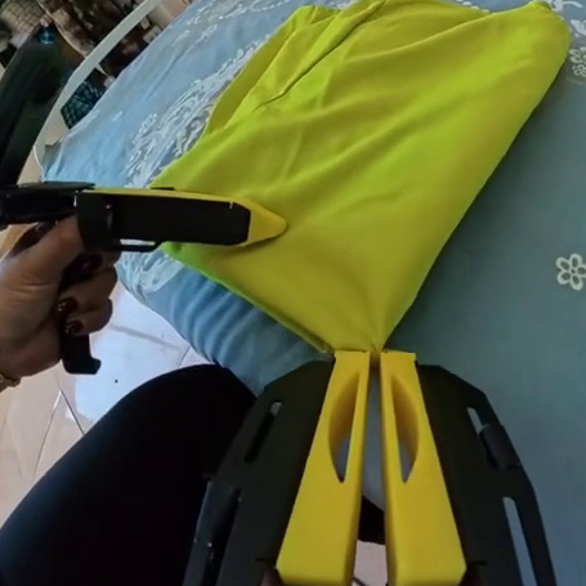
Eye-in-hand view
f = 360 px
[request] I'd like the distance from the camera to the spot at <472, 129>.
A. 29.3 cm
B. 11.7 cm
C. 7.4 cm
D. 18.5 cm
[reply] D. 18.5 cm
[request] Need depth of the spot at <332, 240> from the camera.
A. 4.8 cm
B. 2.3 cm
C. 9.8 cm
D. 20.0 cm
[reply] D. 20.0 cm
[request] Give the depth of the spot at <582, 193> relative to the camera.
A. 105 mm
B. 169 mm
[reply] B. 169 mm
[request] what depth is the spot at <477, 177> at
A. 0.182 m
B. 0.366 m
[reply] A. 0.182 m
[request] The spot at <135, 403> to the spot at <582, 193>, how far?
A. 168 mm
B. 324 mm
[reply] B. 324 mm
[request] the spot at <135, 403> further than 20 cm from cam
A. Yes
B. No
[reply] A. Yes
